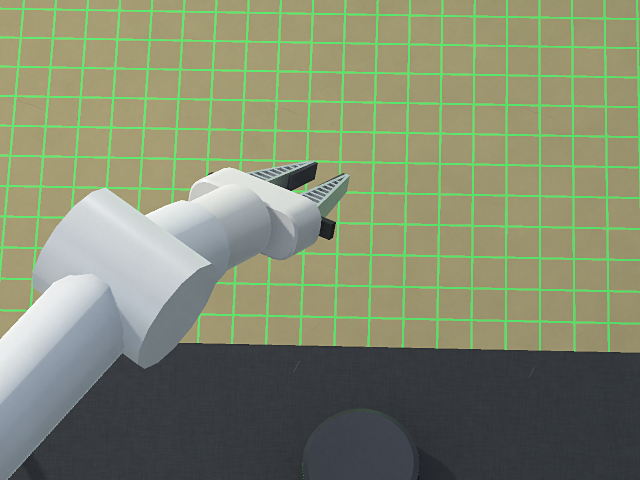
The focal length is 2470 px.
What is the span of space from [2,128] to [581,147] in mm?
671

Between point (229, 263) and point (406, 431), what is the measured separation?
1.140 feet

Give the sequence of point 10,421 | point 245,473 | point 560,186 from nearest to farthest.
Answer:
point 10,421 < point 245,473 < point 560,186

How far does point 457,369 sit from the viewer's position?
1.847 m

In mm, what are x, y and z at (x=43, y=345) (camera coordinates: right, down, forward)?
(-154, 59, 1374)

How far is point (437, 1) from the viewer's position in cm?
291.6

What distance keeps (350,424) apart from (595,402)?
18.7 centimetres

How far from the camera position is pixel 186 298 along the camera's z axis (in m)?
1.418

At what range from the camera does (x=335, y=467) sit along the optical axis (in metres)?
1.784

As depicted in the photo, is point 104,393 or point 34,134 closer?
point 104,393

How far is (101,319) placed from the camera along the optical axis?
1.391 metres

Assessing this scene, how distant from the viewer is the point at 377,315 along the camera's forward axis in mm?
2767

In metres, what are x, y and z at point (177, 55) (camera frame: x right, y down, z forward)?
(-0.167, -0.217, 2.898)

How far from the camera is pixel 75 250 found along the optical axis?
55.32 inches

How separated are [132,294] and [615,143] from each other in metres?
1.519

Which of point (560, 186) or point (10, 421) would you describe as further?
point (560, 186)

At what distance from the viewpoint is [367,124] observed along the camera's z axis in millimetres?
2857

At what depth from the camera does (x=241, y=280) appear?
2.787 m

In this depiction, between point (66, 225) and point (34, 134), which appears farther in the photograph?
point (34, 134)

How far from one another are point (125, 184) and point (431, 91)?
372 millimetres

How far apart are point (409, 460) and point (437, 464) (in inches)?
1.64

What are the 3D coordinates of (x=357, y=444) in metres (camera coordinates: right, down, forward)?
(0.027, 0.148, 1.790)

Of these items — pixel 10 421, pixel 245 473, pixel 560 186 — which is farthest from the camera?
pixel 560 186
